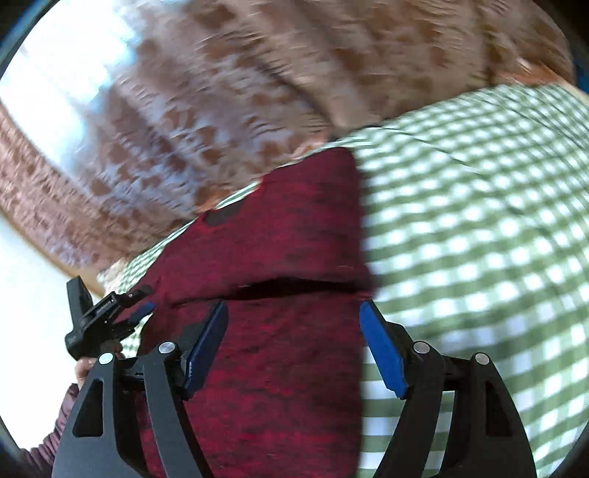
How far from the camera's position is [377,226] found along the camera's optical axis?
233mm

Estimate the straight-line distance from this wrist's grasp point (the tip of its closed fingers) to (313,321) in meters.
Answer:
0.069

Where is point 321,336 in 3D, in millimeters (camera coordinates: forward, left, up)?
(173, -22, -74)

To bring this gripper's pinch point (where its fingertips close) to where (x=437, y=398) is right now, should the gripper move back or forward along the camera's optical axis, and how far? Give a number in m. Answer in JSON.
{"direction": "back", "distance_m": 0.082}

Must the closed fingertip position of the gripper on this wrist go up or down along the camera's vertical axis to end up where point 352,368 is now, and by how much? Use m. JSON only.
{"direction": "down", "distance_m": 0.059}

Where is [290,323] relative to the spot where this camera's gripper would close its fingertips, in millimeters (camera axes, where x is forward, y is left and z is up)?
(70, 5, -35)

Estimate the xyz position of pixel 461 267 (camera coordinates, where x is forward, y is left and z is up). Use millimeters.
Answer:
(158, -143, -19)

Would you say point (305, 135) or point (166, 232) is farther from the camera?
point (166, 232)

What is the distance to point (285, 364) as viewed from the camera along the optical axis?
0.165 m

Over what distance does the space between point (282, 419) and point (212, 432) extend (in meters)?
0.080

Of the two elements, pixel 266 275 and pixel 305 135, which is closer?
pixel 266 275

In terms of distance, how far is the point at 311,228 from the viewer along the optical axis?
0.231m

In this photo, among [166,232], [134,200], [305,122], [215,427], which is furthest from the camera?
[166,232]

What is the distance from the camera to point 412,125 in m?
0.273

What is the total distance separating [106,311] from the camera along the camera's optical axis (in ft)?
0.747

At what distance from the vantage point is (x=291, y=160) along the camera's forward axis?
440 mm

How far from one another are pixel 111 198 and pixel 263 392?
556 mm

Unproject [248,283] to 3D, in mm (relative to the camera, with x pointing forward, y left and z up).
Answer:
(242, 51, -41)

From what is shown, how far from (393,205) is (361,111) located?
17.1 centimetres

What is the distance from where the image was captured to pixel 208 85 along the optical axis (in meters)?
0.291

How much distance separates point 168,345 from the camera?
0.070m

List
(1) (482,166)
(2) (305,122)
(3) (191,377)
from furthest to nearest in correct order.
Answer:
(2) (305,122) > (1) (482,166) > (3) (191,377)

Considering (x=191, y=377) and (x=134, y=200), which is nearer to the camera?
(x=191, y=377)

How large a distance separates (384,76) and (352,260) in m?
0.276

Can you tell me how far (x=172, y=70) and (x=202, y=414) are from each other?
0.486 metres

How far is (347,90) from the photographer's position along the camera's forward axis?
0.265 meters

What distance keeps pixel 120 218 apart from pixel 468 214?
2.401 ft
